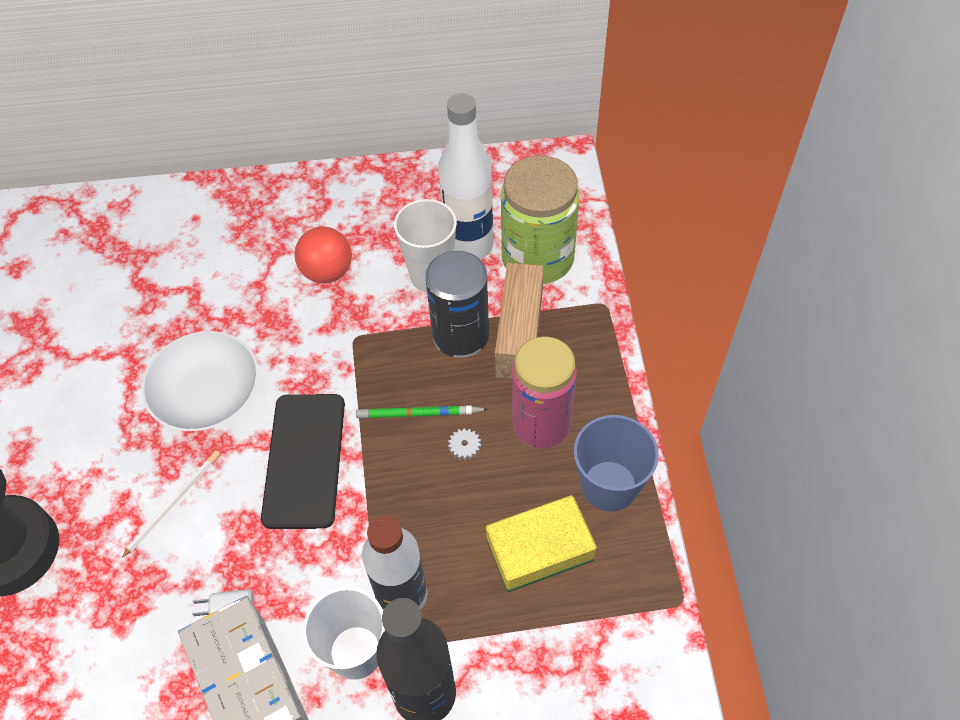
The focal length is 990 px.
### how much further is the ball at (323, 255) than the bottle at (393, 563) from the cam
27.6 centimetres

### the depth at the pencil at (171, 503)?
104.3 centimetres

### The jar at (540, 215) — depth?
108.2 centimetres

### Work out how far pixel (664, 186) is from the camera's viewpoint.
251.4 centimetres

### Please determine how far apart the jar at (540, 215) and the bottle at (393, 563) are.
42.3 centimetres

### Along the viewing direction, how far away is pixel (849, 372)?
130.1 centimetres

